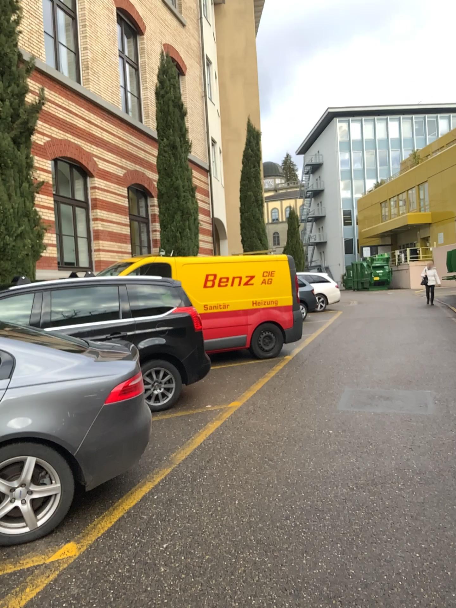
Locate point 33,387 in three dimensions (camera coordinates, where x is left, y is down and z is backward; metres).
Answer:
(1.19, 0.55, -3.13)

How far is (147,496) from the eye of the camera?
11.6 ft

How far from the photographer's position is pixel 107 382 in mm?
3400

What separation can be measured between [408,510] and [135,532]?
1710 mm

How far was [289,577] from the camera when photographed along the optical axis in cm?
258

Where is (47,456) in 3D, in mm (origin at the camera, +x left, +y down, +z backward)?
(1123, 992, -3182)

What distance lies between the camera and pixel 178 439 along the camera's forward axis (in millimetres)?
4609

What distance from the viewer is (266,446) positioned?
4.31 m

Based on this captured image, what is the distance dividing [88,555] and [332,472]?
5.99 feet

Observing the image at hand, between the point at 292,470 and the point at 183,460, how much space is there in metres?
0.89

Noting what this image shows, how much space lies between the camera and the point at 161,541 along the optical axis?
2955 mm

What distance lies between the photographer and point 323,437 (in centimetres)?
442

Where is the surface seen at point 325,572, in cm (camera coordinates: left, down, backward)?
(-50, 141, -260)

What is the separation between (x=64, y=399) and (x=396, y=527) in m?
2.17

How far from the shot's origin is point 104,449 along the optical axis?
3.37 metres

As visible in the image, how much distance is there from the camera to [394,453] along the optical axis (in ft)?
13.3
